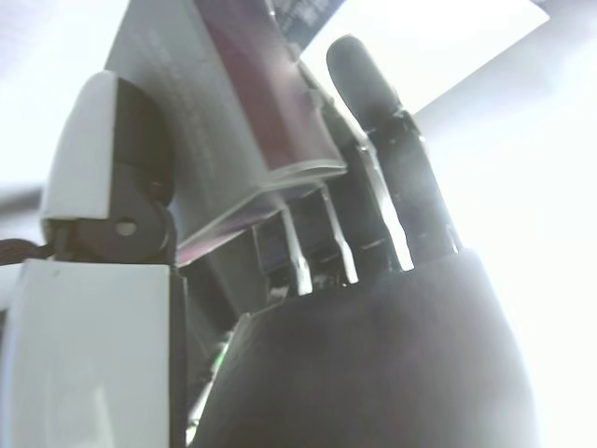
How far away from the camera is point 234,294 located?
899 mm
